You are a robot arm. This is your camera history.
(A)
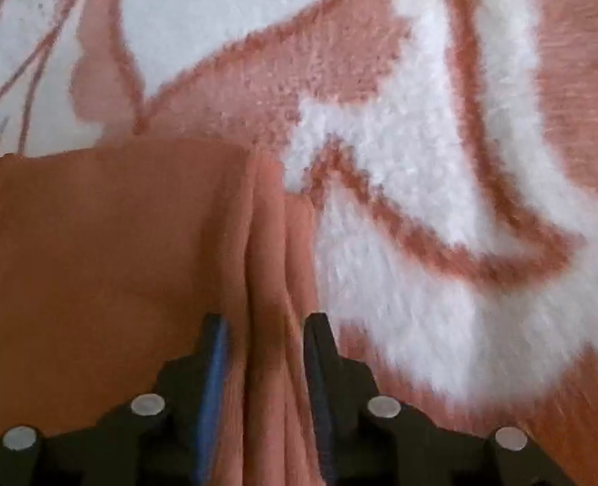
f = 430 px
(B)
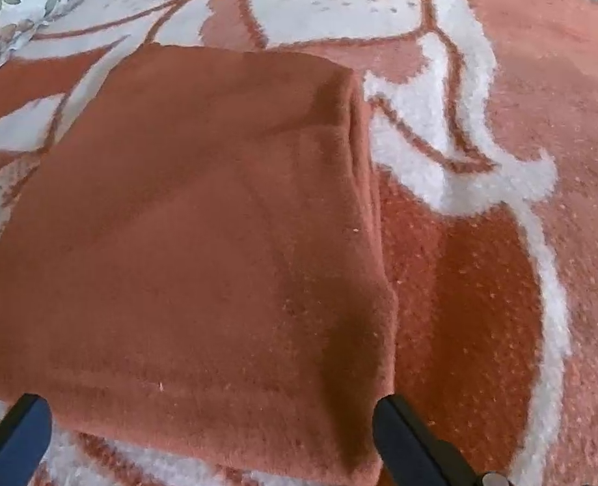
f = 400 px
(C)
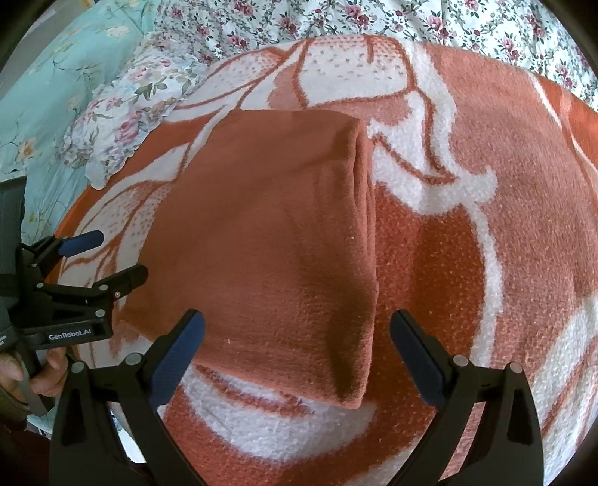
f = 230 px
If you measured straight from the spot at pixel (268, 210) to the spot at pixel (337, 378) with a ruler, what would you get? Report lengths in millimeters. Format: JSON {"value_mm": 133}
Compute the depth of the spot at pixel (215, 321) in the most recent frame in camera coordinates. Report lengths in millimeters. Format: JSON {"value_mm": 158}
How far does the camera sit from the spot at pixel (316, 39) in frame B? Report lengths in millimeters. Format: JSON {"value_mm": 350}
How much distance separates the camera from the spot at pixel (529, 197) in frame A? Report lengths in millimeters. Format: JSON {"value_mm": 143}
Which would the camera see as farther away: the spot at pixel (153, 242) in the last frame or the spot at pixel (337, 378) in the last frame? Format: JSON {"value": "spot at pixel (153, 242) in the last frame"}
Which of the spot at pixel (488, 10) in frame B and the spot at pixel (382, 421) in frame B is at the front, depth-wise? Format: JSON {"value": "spot at pixel (382, 421) in frame B"}
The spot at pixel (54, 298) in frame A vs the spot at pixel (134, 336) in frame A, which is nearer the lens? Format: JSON {"value": "spot at pixel (134, 336) in frame A"}
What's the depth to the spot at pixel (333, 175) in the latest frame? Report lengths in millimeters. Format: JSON {"value_mm": 187}
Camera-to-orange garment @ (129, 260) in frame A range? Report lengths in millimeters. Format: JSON {"value_mm": 159}
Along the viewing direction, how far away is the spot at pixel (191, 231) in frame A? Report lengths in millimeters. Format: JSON {"value_mm": 151}
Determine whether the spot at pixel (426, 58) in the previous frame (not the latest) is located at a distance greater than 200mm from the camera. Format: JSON {"value": true}
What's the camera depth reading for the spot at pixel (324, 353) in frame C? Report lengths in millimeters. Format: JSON {"value_mm": 132}
